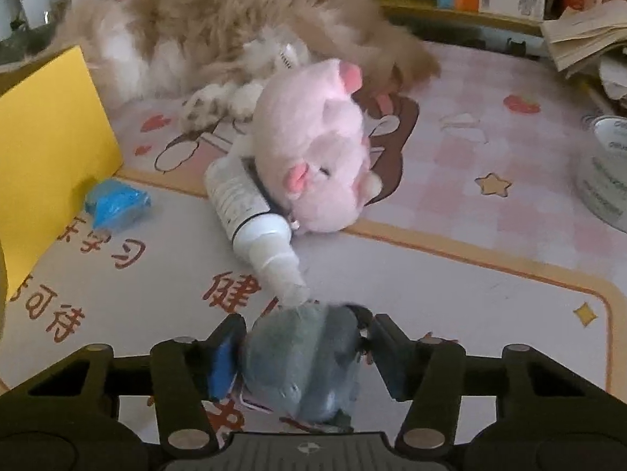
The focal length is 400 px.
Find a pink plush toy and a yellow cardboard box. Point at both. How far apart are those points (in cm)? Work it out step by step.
Pink plush toy: at (310, 142), depth ≈ 21.9 cm
Yellow cardboard box: at (24, 140), depth ≈ 23.1 cm
Gap in the image plane ≈ 20.5 cm
Depth gap = 23.1 - 21.9 = 1.2 cm
Distance = √(gap in the image plane² + depth gap²) = √(20.5² + 1.2²) = 20.5 cm
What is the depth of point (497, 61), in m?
0.409
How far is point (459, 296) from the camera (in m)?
0.199
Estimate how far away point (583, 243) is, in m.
0.208
